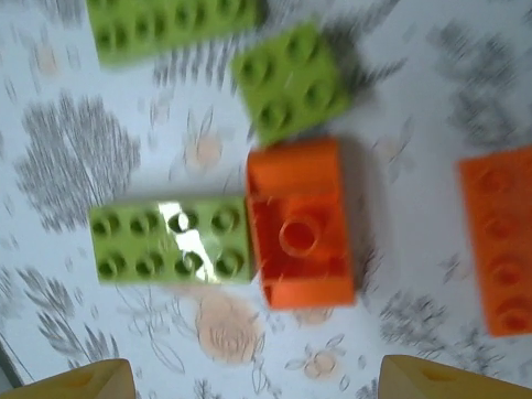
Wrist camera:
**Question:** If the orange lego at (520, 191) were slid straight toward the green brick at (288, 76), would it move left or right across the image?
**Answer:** left

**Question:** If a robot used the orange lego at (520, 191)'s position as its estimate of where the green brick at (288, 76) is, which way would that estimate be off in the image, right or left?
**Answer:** right

